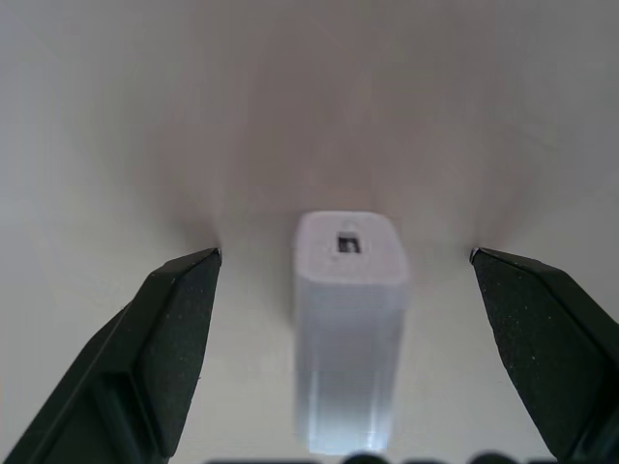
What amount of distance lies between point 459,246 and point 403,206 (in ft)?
0.07

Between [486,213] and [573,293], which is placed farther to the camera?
[486,213]

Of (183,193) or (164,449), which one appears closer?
(164,449)

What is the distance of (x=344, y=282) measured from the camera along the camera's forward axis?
7.8cm

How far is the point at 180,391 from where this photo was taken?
0.239 ft

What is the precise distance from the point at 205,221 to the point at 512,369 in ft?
0.27

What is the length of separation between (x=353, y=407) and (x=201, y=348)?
0.121ft

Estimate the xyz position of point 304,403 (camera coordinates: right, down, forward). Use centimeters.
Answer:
(-0.1, 3.9, 8.7)

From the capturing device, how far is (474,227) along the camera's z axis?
103 millimetres

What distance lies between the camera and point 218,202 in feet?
0.33

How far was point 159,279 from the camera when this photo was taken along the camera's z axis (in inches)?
2.91

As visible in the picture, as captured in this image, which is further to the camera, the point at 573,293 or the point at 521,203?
the point at 521,203

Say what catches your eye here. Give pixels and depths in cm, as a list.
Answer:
- white charger [349,319]: 7.9 cm

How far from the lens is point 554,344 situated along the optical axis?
69mm

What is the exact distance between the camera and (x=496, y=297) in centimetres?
9.1

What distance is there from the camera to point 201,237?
104 mm

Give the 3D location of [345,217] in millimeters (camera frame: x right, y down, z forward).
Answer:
(9, -4, 94)
